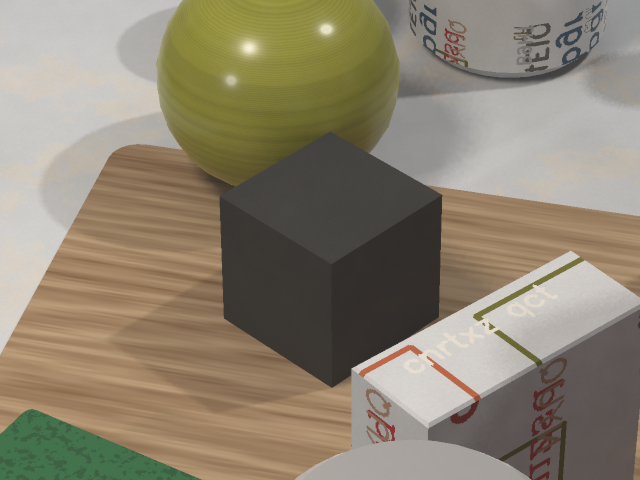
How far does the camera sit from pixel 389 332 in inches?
30.67

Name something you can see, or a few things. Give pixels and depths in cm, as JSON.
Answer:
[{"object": "block", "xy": [330, 257], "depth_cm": 74.4}]

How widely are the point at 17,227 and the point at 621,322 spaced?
0.25m

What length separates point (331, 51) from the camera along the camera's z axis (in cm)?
80.3

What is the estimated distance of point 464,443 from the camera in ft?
2.08

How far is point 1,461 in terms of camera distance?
708 millimetres

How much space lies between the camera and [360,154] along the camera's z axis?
2.572ft

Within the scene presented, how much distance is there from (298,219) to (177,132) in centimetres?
8.3

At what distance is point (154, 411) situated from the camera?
76.2 centimetres

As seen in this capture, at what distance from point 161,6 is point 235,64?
5.75 inches

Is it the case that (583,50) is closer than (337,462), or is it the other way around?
(337,462)

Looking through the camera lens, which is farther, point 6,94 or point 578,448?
point 6,94

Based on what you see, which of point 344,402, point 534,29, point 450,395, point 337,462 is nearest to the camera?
point 337,462

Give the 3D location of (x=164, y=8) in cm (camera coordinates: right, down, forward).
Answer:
(-5.6, -8.4, 93.9)

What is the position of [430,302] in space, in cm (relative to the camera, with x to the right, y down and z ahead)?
(3.4, 1.9, 78.8)

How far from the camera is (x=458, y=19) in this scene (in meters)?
0.89

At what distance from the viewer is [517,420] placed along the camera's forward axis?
2.119 ft

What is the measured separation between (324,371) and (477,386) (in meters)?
0.14
